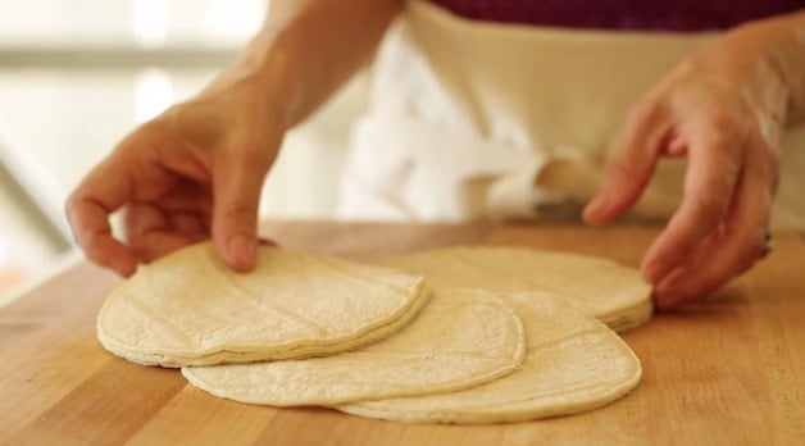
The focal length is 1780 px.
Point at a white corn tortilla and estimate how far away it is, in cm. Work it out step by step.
Position in the image: (390, 362)
Edge pixels: (195, 385), (523, 333)
Size in the image = √((523 - 195)² + (385 - 333)²) = 332 px
True size ≈ 14.5 cm
Depth = focal length · true size / size in the image = 1780 · 14.5 / 332 = 77.7 cm
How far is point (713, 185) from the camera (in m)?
0.881
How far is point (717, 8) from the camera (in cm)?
112.3
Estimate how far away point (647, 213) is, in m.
1.092
